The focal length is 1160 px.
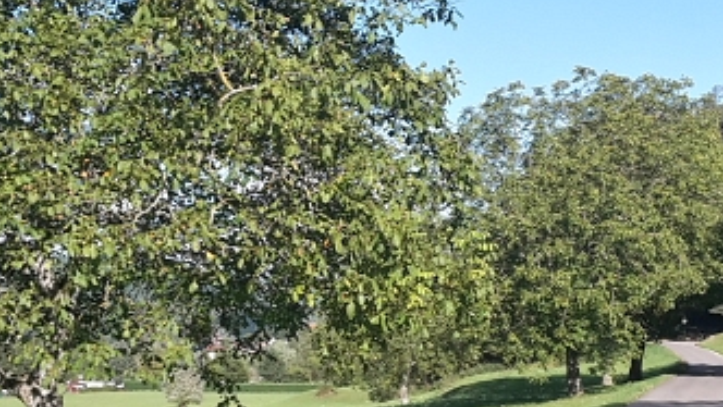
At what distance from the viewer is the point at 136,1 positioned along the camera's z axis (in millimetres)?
13925

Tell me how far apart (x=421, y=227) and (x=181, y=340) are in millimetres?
3126

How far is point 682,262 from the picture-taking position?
35377 millimetres

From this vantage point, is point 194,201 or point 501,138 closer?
point 194,201

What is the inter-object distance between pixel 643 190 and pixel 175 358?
2843 cm

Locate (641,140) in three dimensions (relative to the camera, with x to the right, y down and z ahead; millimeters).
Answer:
(9082, -2016, 37990)

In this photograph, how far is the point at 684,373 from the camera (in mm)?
44559

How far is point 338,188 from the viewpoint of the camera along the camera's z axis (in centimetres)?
1216

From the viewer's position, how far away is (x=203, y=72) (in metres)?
12.6

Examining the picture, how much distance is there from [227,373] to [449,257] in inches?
130

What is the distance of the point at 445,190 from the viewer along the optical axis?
14675mm

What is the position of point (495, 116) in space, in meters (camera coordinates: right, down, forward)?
(4.54, -2.91, 39.80)

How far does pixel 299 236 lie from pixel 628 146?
26.9 m

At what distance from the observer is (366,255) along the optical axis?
12458 millimetres

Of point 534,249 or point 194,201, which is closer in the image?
point 194,201

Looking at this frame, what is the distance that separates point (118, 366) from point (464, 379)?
178 feet

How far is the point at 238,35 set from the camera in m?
13.3

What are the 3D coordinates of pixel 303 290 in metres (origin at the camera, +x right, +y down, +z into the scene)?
(-0.61, 0.93, 12.35)

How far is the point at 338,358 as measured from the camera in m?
15.3

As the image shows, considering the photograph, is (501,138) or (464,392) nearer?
(501,138)

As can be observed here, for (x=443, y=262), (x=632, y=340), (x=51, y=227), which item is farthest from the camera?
(x=632, y=340)

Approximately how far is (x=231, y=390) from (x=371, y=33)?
482cm

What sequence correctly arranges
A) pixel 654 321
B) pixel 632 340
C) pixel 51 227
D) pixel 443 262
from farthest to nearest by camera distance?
pixel 654 321
pixel 632 340
pixel 443 262
pixel 51 227
